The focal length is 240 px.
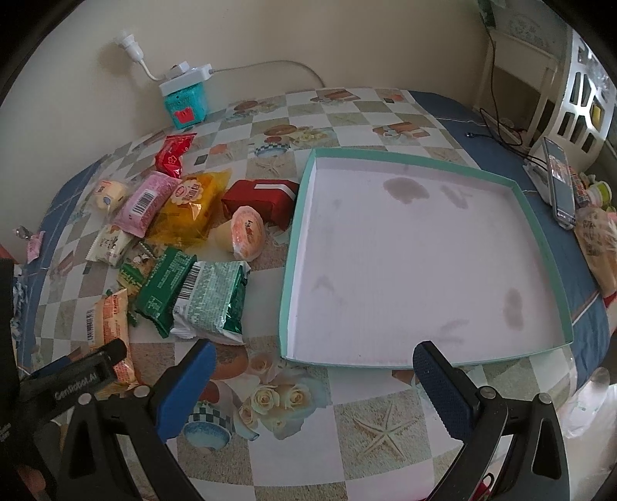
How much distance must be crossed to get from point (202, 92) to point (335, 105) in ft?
0.958

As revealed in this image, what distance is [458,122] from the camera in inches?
14.01

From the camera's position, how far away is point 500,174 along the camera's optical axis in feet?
0.902

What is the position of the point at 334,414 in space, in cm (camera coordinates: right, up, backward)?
(1.5, -10.4, -14.9)

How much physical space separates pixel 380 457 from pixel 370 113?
0.487 metres

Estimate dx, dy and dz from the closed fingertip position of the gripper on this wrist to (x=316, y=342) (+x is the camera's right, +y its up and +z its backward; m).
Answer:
(0.002, -0.018, -0.047)

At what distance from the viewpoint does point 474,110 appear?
1.389 feet

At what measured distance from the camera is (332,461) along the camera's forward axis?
0.423ft

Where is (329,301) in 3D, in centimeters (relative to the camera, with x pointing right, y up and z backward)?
(1.4, -2.4, -19.1)

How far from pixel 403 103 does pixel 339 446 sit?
57.6 cm

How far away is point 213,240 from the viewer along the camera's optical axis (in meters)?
0.232

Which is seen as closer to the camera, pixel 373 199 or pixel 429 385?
pixel 429 385

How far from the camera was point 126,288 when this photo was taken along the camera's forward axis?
188 millimetres

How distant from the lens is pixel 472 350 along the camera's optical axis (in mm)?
161

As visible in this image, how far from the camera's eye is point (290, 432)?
0.143 m

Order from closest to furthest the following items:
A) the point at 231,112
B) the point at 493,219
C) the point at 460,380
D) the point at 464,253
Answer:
1. the point at 460,380
2. the point at 464,253
3. the point at 493,219
4. the point at 231,112

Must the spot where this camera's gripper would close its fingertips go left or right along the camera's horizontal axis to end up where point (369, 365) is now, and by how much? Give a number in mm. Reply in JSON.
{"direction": "right", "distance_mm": 35}

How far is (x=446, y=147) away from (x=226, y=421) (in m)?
0.455

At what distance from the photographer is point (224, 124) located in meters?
0.368

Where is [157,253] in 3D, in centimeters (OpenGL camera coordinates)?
(-17.1, 2.0, -22.2)

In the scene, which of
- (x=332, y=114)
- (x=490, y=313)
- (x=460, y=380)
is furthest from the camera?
(x=332, y=114)

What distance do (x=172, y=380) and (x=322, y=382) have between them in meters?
0.118

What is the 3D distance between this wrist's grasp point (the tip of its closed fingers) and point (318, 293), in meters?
0.068

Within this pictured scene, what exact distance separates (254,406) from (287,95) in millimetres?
551

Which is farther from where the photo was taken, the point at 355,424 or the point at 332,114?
the point at 332,114

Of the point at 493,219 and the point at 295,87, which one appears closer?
the point at 493,219

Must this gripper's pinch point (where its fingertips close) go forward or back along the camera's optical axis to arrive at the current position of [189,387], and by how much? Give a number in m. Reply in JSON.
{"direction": "back", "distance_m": 0.054}
